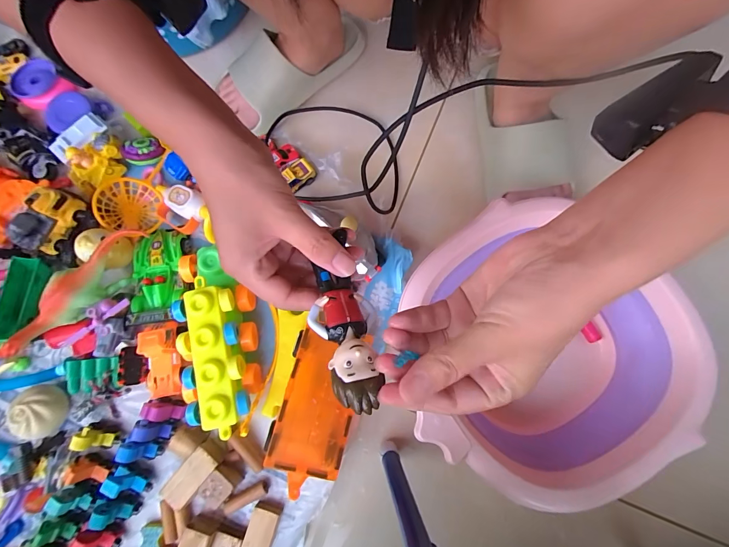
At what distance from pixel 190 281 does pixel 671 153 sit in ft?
1.496

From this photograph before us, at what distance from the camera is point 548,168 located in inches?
16.72

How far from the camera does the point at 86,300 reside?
1.250 ft

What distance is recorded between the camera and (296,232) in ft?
0.682

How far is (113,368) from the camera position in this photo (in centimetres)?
40.2

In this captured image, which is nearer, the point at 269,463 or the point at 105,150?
the point at 269,463

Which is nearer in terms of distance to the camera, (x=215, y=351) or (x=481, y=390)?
(x=481, y=390)

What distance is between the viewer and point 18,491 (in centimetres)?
38.0

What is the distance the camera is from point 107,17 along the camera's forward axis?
8.02 inches

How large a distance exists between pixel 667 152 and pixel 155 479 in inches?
20.95

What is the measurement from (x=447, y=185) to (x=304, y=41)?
247 mm

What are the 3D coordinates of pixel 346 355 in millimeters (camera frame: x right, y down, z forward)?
(-10, 46, 194)

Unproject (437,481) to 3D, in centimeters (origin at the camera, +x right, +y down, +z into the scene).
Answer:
(8.0, 23.1, 38.1)

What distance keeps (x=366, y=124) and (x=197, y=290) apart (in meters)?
0.314

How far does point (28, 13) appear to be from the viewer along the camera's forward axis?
197mm

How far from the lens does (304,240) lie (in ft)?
0.689

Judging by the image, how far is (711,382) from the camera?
1.030 ft

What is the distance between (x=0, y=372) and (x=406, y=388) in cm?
48.8

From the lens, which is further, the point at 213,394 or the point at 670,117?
the point at 213,394

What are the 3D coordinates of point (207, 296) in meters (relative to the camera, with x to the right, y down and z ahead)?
(-0.170, 0.025, 0.373)

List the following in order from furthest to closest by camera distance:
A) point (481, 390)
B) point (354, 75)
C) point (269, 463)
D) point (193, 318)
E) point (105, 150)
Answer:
point (354, 75) → point (105, 150) → point (193, 318) → point (269, 463) → point (481, 390)

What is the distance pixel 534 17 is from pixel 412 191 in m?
0.286

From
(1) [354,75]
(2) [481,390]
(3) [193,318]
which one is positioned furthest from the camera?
(1) [354,75]
